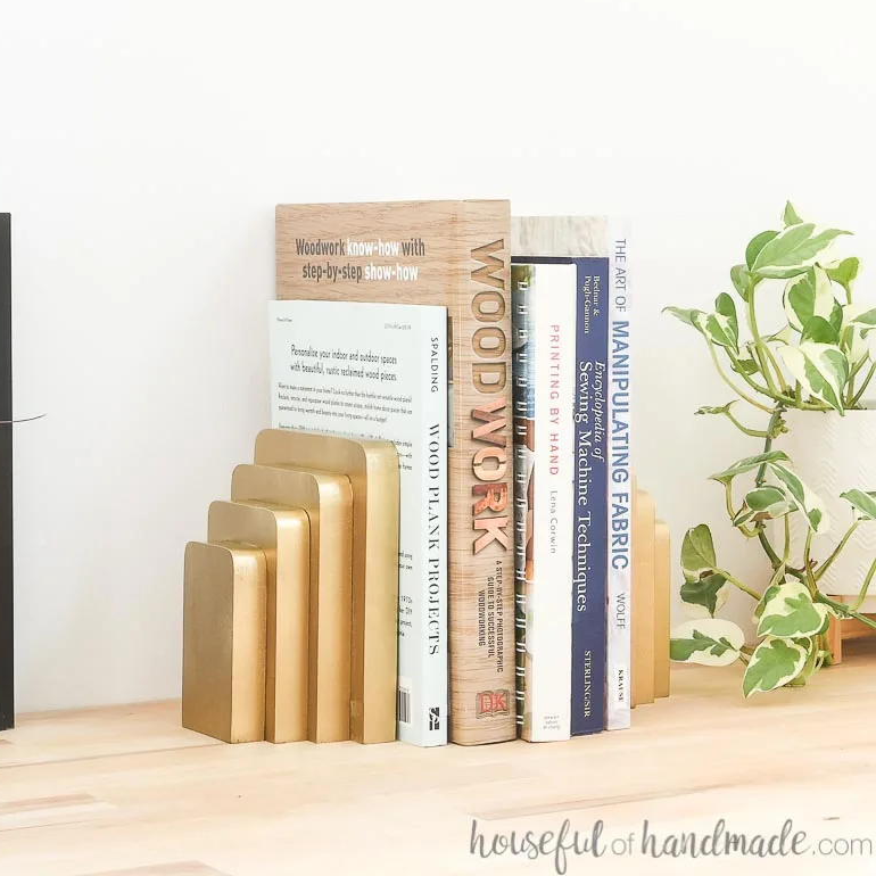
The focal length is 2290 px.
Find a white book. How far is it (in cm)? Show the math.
Pixel: (618, 487)
Endpoints: (618, 221), (618, 729)
Size in pixels = 729 - 221 = 508 px
Real size ≈ 27.8 cm
Distance from the camera = focal length * real size / size in pixels = 2290 * 27.8 / 508 = 125.3 cm
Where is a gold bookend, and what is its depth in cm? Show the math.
Pixel: (364, 560)
Endpoints: (337, 437), (391, 740)
Size in pixels = sqrt((391 - 337)^2 + (740 - 437)^2) = 308 px
Real size ≈ 16.4 cm
Distance from the camera = focal length * real size / size in pixels = 2290 * 16.4 / 308 = 121.9 cm
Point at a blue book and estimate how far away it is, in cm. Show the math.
Pixel: (589, 486)
Endpoints: (585, 257), (589, 732)
Size in pixels = sqrt((589 - 585)^2 + (732 - 257)^2) = 475 px
Real size ≈ 25.7 cm
Distance from the camera = focal length * real size / size in pixels = 2290 * 25.7 / 475 = 123.9 cm
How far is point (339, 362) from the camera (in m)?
1.26
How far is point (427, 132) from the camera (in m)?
1.41
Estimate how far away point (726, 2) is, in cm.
149.0
